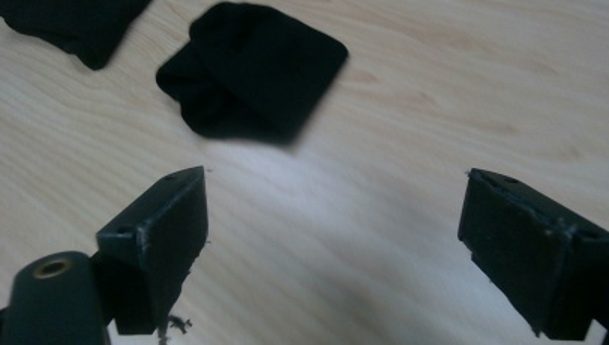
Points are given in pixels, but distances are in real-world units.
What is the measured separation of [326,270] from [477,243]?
2.99 inches

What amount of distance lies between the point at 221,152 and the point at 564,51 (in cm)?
23.0

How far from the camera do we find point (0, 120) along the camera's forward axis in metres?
0.209

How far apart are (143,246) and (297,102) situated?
14.1 centimetres

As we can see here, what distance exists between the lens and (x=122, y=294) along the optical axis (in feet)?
0.211

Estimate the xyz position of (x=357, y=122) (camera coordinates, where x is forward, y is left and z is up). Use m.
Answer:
(0.193, -0.031, 0.030)

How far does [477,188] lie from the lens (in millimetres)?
88

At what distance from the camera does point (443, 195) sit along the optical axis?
0.166m

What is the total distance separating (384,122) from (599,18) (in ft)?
0.586

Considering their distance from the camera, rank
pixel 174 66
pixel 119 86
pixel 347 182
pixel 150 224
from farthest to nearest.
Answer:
pixel 119 86, pixel 174 66, pixel 347 182, pixel 150 224

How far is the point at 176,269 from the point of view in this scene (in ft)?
0.250

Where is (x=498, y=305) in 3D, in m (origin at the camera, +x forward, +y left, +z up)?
(0.139, -0.083, -0.057)

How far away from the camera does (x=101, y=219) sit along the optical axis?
0.169m

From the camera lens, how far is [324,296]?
14.5cm

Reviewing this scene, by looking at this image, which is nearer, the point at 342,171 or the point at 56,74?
the point at 342,171

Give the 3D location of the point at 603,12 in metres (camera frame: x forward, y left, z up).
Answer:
(0.230, -0.210, 0.112)

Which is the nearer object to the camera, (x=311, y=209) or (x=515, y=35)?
(x=311, y=209)

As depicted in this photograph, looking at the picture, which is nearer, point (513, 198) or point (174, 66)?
point (513, 198)

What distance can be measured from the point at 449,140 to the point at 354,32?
0.107 m

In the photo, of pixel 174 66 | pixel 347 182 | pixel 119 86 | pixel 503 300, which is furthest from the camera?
pixel 119 86

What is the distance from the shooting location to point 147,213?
6.8 cm

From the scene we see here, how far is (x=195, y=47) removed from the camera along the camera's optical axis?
20.1 cm

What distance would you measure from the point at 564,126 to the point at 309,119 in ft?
0.471
